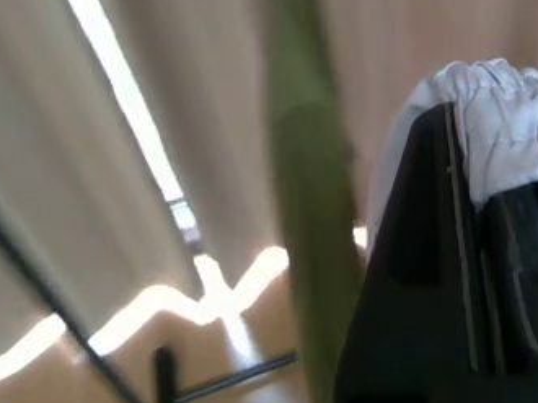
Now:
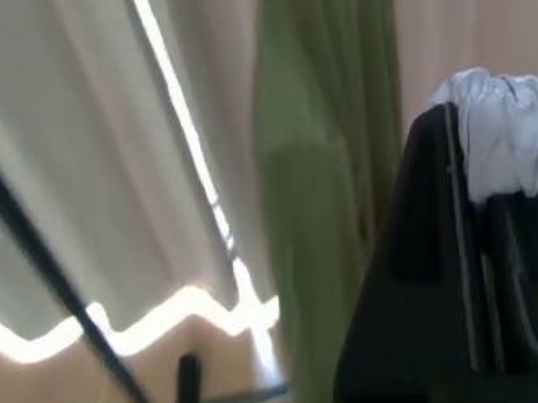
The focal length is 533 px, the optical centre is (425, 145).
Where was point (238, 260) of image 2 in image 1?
[204, 252]
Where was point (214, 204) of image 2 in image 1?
[173, 202]
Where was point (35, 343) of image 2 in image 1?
[1, 359]
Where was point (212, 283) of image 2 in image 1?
[177, 277]
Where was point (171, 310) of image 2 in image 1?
[138, 309]
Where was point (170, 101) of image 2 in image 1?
[115, 99]
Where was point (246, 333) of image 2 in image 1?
[218, 321]
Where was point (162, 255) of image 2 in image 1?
[124, 258]
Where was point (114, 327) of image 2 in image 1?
[82, 332]
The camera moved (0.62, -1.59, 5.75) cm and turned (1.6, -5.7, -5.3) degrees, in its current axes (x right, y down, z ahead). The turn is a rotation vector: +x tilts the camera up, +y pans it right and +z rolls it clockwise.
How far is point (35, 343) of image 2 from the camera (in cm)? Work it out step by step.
Match in image 1: (1, 359)
Lens distortion: too large to triangulate
Estimated depth ≈ 103.1 cm
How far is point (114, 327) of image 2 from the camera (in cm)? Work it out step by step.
Match in image 1: (82, 332)
Lens distortion: too large to triangulate
Estimated depth ≈ 105.0 cm
